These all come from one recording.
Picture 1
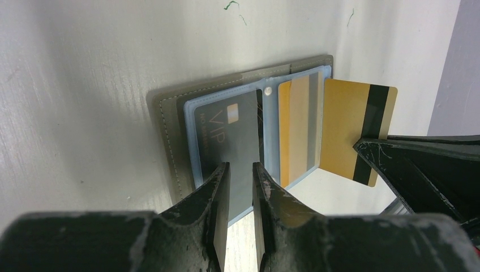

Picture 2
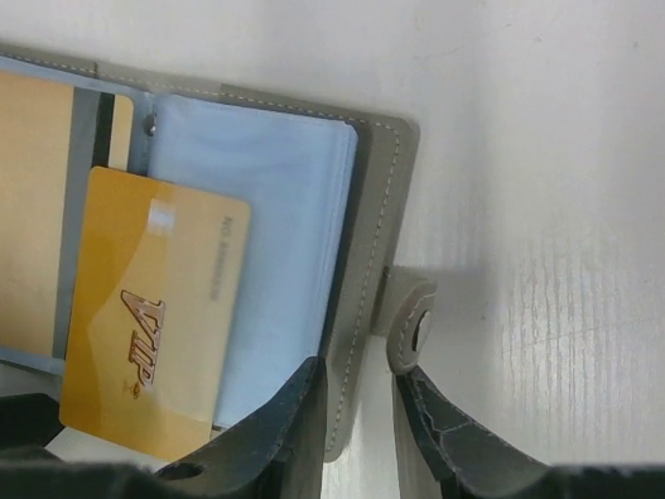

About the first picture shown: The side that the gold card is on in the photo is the right.
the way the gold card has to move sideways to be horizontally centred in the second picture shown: right.
